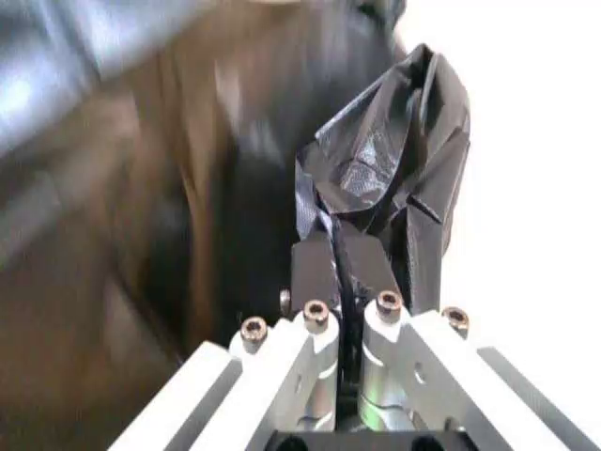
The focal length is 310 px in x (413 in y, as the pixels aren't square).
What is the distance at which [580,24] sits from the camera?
0.779 ft

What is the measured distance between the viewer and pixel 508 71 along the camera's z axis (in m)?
0.266

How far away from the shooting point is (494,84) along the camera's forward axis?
271mm

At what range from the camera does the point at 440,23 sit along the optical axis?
284 mm

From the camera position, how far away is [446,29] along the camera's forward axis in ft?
0.921
